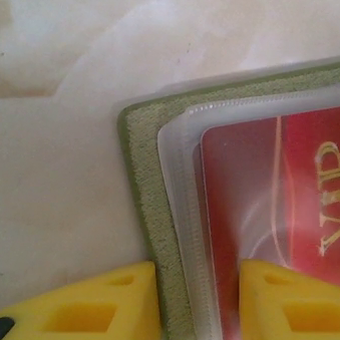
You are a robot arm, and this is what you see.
In end-effector terms, how much left/right and up/down until the tool tip points at the red card seen at <283, 181>? [cm] right by 2, then up by 2
Tell me whether the card holder seen at <137, 191> is above or below the gripper axis in the wrist view, and how far. [cm] up by 2
The card holder seen at <137, 191> is to the right of the end effector, true? True or false? false
